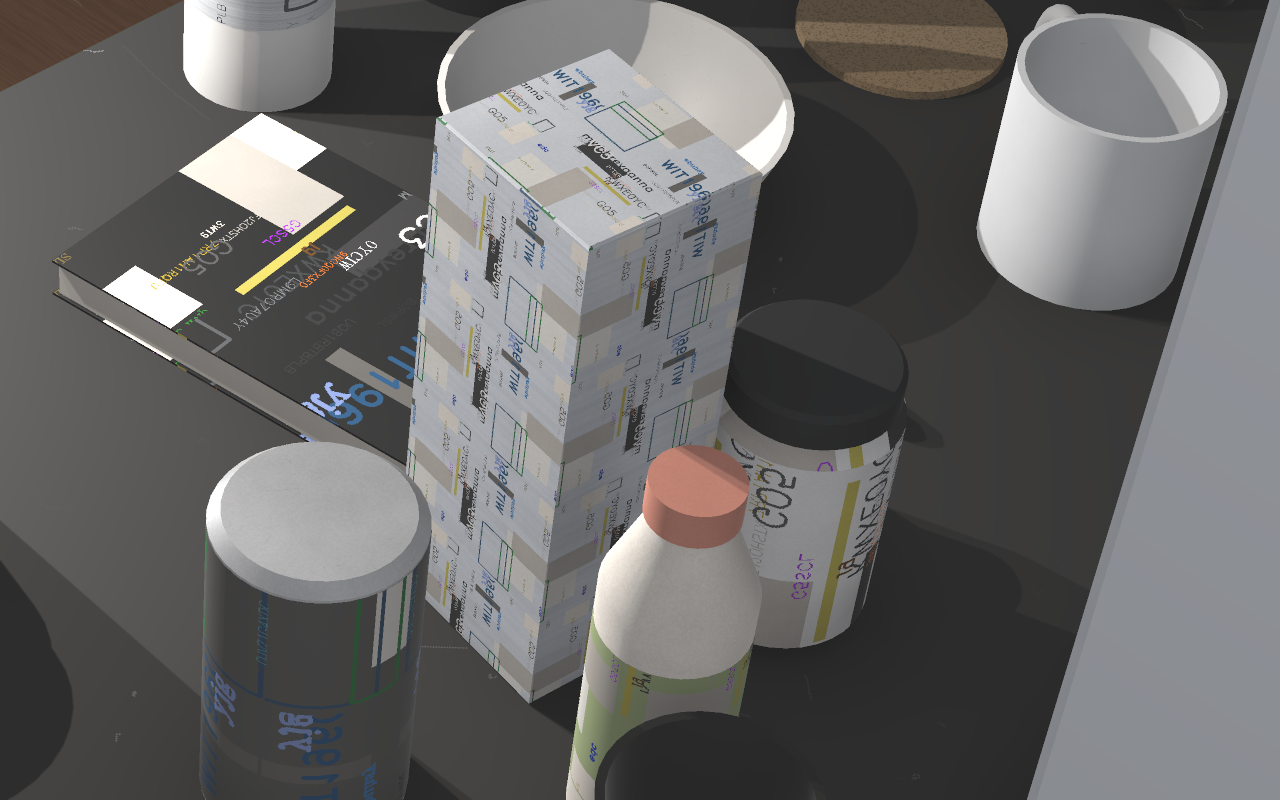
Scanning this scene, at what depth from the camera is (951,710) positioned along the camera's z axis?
3.424 feet

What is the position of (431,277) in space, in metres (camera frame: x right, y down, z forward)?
(-0.065, -0.038, 0.968)

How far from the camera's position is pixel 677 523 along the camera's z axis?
0.894 meters

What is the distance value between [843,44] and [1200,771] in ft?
1.639

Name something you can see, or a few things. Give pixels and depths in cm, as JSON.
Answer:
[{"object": "can", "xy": [312, 626], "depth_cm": 89.3}, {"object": "bottle", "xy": [669, 608], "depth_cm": 90.9}]

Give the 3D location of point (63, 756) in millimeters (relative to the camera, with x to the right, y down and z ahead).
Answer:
(-183, 113, 986)

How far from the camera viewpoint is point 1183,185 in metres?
1.177

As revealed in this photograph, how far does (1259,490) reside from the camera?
0.822 metres

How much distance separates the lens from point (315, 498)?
0.911 meters

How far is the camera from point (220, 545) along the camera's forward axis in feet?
2.938

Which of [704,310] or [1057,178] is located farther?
[1057,178]

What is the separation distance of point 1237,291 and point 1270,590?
0.312 ft

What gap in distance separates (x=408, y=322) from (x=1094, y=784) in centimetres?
33.8

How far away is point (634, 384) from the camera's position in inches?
37.42

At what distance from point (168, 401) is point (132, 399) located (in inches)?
0.50

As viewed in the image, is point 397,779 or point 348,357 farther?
point 348,357

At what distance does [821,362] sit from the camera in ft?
3.282

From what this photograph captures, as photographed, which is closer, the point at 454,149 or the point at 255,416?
the point at 454,149
